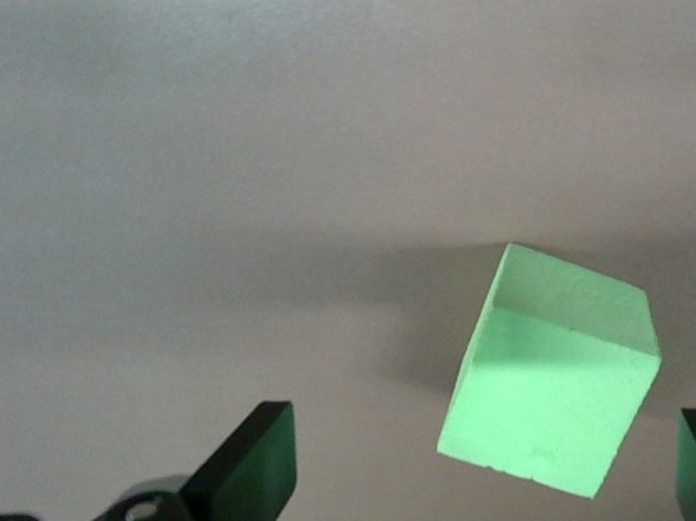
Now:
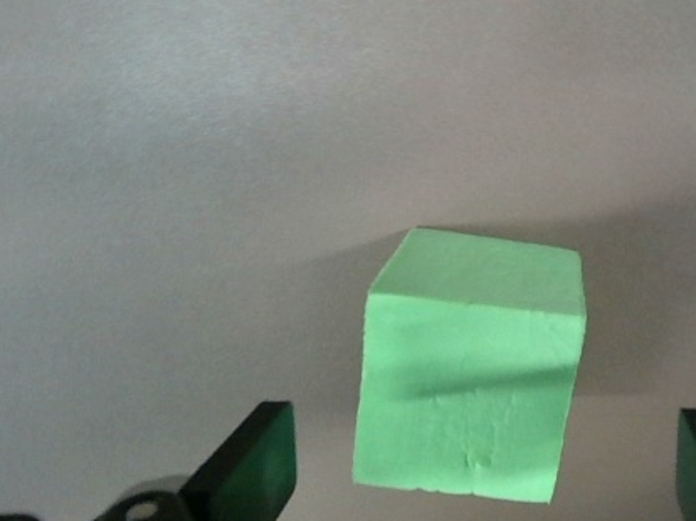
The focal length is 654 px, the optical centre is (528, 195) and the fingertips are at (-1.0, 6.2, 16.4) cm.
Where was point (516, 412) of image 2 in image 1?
[587, 422]
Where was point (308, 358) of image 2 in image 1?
[406, 337]
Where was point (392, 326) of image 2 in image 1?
[502, 335]
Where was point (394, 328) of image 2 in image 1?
[503, 337]
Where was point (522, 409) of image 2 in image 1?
[592, 420]
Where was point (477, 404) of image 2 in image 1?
[556, 409]
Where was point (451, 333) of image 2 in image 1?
[550, 350]
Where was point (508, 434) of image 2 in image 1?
[575, 437]
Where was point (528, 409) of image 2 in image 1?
[597, 421]
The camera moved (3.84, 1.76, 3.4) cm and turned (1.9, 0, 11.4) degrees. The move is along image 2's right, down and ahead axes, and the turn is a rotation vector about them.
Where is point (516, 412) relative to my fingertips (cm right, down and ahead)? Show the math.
In image 1: (587, 422)
Lens distortion: small
Without the rotation = (587, 422) rotated by (-1.9, 0, -11.4) degrees = (634, 430)
Disparity in x = 634 - 516 = 118 px
Pixels from centre = 634 - 528 = 106 px
Depth = (focal length * move right - pixels from centre * move ahead) / disparity = (654 * 3.84 - 106 * 3.4) / 118 = (2511.36 - 360.4) / 118 = 2150.96 / 118 = 18.2 cm
Right of the camera = (x - centre x) * depth / focal length = (516 - 528) * 18.2 / 654 = -0.3 cm
Down from the camera = (y - centre y) * depth / focal length = (412 - 195) * 18.2 / 654 = 6.0 cm
Offset = (right, down, depth) - fingertips = (-0.3, 6.0, 18.2) - (-1.0, 6.2, 16.4) = (0.7, -0.2, 1.8) cm
Would closing now pinch that exact spot? no
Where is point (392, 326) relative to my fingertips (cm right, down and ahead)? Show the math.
In image 1: (502, 335)
Lens distortion: small
Without the rotation = (502, 335) rotated by (-1.9, 0, -11.4) degrees = (532, 360)
Disparity in x = 532 - 392 = 140 px
Pixels from centre = 532 - 528 = 4 px
Depth = (focal length * move right - pixels from centre * move ahead) / disparity = (654 * 3.84 - 4 * 3.4) / 140 = (2511.36 - 13.6) / 140 = 2497.76 / 140 = 17.8 cm
Right of the camera = (x - centre x) * depth / focal length = (392 - 528) * 17.8 / 654 = -3.7 cm
Down from the camera = (y - centre y) * depth / focal length = (326 - 195) * 17.8 / 654 = 3.6 cm
Offset = (right, down, depth) - fingertips = (-3.7, 3.6, 17.8) - (-1.0, 6.2, 16.4) = (-2.7, -2.6, 1.4) cm
Would closing now pinch that exact spot? no
